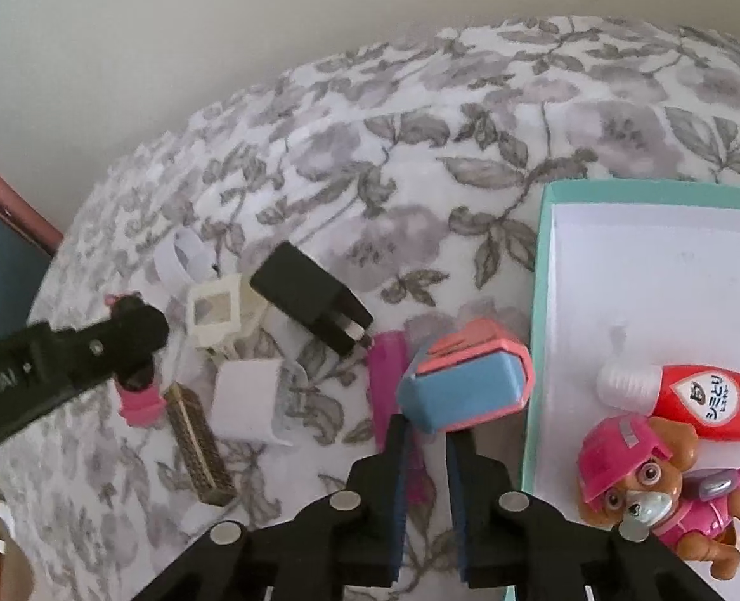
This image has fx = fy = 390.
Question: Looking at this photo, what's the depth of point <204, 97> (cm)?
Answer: approximately 52.6 centimetres

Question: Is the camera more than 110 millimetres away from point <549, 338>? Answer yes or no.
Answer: yes

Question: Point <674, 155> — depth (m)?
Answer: approximately 0.164 metres

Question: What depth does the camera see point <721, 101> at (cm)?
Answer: approximately 16.2 centimetres

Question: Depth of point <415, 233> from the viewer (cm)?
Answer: approximately 21.4 centimetres

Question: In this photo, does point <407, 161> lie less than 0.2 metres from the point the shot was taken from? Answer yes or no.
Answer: no

